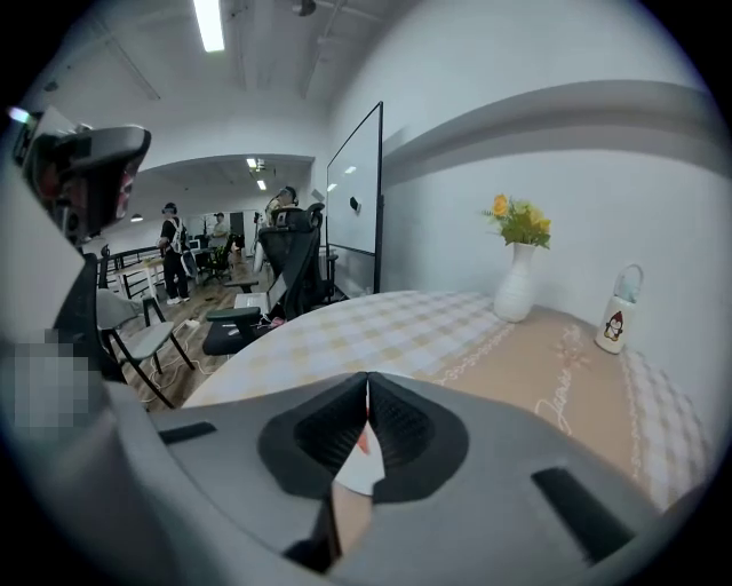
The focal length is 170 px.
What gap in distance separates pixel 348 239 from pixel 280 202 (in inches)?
48.53

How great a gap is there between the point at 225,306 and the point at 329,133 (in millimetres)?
2966

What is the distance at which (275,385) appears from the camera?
0.213 metres

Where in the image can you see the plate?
(364, 473)

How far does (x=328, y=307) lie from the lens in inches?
18.82

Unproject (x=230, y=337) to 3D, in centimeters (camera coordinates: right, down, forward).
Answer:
(-71.1, 24.4, 73.9)

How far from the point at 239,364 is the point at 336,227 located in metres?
1.490

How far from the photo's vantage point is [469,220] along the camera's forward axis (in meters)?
0.719

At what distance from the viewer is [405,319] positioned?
415 millimetres

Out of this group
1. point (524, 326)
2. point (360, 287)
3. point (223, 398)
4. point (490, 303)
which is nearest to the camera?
point (223, 398)

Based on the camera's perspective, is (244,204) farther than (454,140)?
Yes

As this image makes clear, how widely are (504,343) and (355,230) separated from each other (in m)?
1.081

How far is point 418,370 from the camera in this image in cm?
25.1

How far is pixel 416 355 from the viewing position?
0.941 feet

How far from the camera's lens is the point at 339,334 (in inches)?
13.80

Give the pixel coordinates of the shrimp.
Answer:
[363,441]

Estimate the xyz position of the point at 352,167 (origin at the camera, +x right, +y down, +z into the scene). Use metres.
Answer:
(-0.107, -0.877, 1.083)

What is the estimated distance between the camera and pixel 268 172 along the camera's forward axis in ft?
12.575

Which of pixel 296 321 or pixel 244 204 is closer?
pixel 296 321
